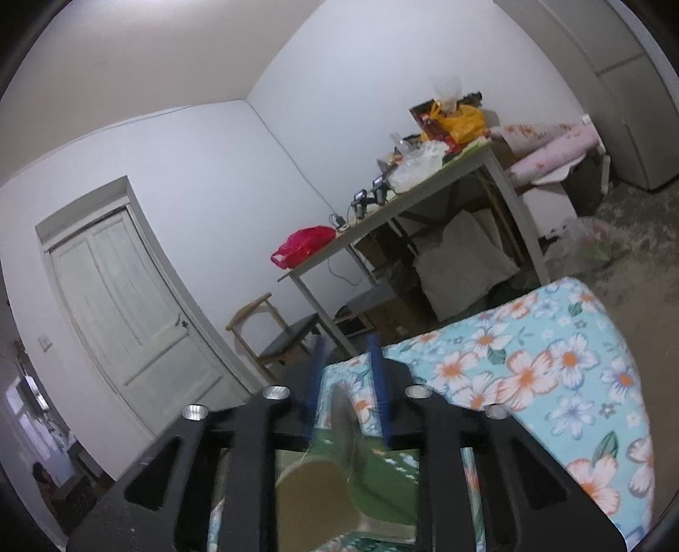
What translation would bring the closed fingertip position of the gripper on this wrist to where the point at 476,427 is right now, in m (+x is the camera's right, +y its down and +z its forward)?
(0.040, 0.010, -0.064)

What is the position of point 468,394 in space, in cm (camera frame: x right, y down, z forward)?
(13.5, 12.8, 24.9)

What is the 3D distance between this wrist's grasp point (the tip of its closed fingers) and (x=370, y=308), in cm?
127.0

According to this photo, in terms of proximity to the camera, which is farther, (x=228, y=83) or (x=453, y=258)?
(x=228, y=83)

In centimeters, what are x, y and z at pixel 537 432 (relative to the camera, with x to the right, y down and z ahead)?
(16.8, 13.4, 15.3)

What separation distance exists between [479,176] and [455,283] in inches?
28.51

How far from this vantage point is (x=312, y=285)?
6.710 feet

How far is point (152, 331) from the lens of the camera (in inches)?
54.87

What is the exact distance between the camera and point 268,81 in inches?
84.71

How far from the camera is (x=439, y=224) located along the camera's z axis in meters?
1.69

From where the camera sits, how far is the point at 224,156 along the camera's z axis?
6.503 feet

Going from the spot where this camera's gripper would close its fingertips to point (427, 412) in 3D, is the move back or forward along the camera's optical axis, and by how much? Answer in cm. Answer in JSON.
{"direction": "back", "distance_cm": 6.1}

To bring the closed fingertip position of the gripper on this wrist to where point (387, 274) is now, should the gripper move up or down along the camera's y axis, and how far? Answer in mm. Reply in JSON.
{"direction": "up", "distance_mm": 63}

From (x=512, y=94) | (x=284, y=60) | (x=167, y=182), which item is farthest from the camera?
(x=284, y=60)

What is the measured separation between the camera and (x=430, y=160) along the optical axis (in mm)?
769

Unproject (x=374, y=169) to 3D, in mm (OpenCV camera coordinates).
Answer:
(239, -946, 2107)

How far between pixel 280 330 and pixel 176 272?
83.2 cm

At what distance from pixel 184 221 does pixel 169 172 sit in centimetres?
48.7

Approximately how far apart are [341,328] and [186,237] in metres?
1.34

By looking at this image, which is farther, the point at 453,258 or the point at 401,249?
the point at 401,249

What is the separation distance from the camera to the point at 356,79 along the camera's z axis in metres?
1.75

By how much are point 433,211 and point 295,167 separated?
154.7cm

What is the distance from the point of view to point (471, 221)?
127.5 centimetres

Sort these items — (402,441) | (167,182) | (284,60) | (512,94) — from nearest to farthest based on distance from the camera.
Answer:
(402,441)
(512,94)
(167,182)
(284,60)

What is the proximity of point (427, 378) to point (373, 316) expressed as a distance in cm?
109.0

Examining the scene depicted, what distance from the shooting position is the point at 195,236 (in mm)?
1598

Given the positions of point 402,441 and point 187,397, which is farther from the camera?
point 187,397
